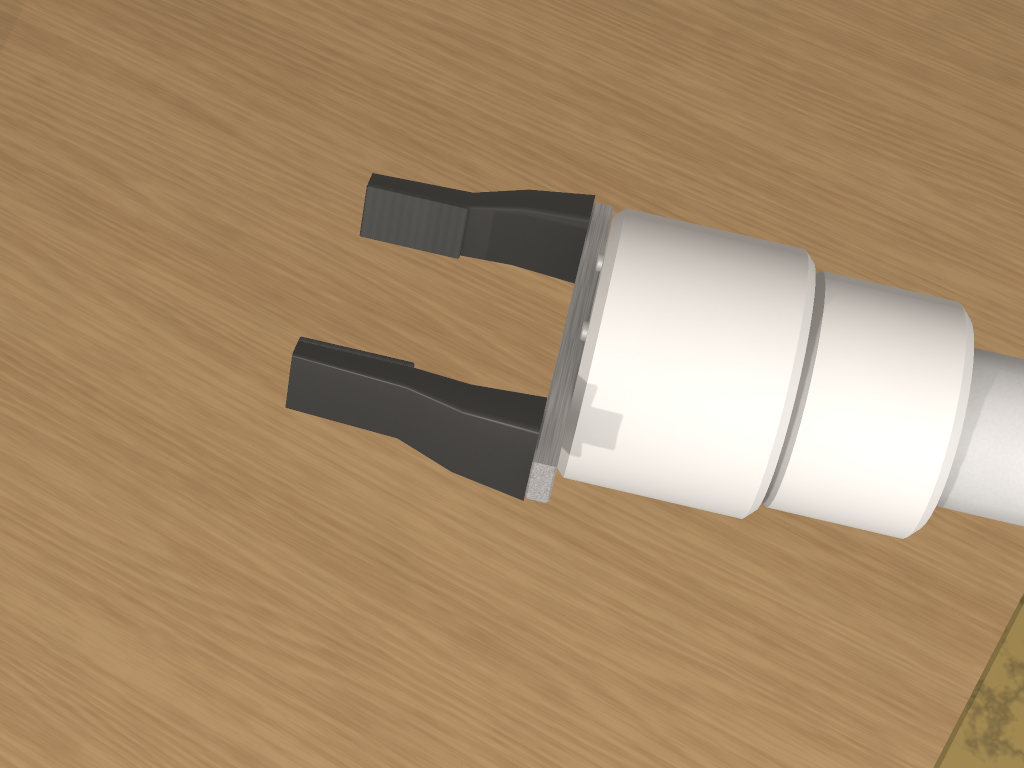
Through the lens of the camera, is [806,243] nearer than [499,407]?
No

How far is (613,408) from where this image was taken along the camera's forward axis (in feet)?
1.54

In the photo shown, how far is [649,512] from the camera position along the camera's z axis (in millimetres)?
1796

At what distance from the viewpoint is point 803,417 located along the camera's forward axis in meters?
0.47

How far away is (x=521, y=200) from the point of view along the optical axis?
0.54m

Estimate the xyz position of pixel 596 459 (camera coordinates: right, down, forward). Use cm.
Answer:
(2.1, 1.9, 48.0)

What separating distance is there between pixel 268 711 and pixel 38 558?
270 mm

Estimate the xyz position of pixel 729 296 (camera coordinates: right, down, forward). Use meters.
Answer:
(0.054, -0.022, 0.470)

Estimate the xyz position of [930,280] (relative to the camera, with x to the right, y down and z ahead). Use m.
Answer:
(0.435, -0.108, 1.972)

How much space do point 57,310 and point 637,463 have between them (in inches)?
60.08

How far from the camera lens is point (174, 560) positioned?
1.75m

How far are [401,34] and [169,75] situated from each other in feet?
0.87

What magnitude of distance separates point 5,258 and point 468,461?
1590 mm

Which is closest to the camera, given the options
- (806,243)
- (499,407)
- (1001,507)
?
(499,407)

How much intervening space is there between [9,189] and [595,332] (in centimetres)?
165.4

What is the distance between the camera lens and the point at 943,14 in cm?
220.8

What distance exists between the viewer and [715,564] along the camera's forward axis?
176.5 cm

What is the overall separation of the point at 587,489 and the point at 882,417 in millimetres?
1345

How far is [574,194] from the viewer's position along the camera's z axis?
21.29 inches

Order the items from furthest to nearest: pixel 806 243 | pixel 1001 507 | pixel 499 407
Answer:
pixel 806 243
pixel 1001 507
pixel 499 407

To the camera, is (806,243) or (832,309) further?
(806,243)

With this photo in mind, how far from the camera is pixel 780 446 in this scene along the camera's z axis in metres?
0.47
